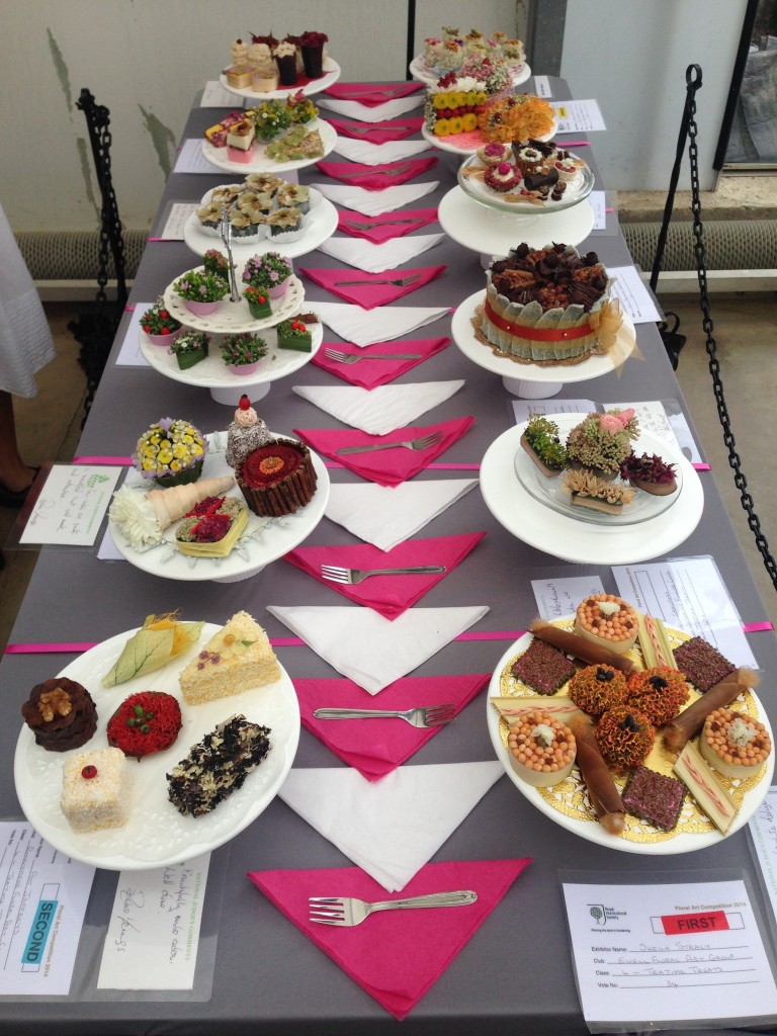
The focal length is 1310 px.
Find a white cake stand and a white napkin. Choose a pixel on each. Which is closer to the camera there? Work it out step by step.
White cake stand: pixel (531, 373), depth ≈ 197.4 cm
White napkin: pixel (390, 812), depth ≈ 152.2 cm
Depths: 152.2 < 197.4
Closer to the camera: white napkin
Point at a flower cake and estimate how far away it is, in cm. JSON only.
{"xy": [547, 307], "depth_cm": 195.1}
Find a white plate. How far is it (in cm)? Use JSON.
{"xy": [148, 774], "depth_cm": 148.0}
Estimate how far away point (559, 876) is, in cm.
147.3
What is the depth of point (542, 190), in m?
2.210
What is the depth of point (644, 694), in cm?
149.5
